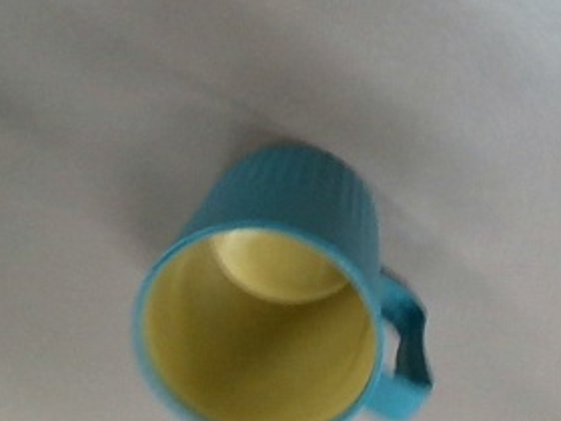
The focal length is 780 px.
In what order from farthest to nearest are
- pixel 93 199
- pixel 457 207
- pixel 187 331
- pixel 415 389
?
pixel 93 199, pixel 457 207, pixel 187 331, pixel 415 389

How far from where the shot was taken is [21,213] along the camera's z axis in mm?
352

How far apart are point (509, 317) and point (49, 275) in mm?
206

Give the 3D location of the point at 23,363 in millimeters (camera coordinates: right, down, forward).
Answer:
(-120, 71, 381)

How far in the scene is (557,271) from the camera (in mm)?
326

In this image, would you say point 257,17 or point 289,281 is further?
point 289,281

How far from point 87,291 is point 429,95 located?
177 mm

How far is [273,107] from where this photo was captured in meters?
0.318

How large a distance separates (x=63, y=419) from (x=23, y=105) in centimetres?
15.5

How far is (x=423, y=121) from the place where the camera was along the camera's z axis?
311 mm

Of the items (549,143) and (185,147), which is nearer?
(549,143)

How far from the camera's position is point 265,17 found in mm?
305

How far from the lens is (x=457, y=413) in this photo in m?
0.358

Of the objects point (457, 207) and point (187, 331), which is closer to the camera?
point (187, 331)

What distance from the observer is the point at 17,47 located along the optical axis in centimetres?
32.4

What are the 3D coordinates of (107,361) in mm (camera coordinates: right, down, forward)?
(-80, 70, 375)

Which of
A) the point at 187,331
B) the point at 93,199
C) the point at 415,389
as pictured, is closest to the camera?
the point at 415,389

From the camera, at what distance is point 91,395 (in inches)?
15.05

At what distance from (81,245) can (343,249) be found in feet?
0.508

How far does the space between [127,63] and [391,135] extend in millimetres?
112

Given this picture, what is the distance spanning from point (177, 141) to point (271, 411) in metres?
0.119

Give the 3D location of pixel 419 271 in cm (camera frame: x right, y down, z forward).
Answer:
(6.1, 2.6, 33.6)

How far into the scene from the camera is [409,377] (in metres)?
0.272
